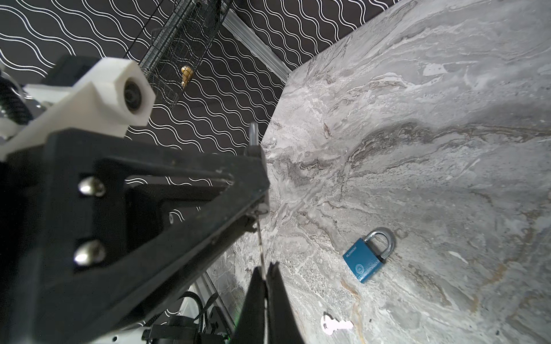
In image terms, the vertical direction the key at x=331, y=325 must move to reach the padlock is up.
Answer: to be horizontally centred in the photo, the padlock moves left.
